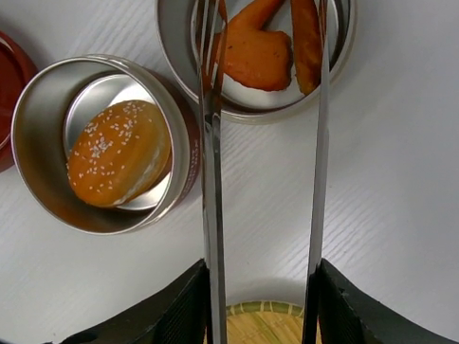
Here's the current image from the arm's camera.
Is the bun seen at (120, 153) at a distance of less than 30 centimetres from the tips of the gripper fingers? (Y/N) Y.
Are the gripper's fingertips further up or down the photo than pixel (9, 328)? Up.
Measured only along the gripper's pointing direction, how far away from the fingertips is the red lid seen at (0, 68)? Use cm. 17 centimetres.
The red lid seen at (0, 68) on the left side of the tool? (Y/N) Y.
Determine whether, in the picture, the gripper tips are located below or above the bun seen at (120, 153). Below.
